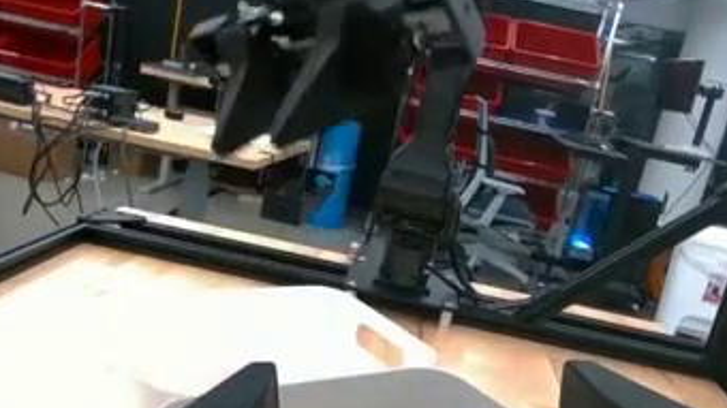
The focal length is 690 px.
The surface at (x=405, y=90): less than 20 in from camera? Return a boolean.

True

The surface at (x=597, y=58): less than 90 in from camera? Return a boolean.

False

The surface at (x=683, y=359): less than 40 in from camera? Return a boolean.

True

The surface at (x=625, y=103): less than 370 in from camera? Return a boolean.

True

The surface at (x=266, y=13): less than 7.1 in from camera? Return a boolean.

False

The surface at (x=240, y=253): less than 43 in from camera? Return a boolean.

True

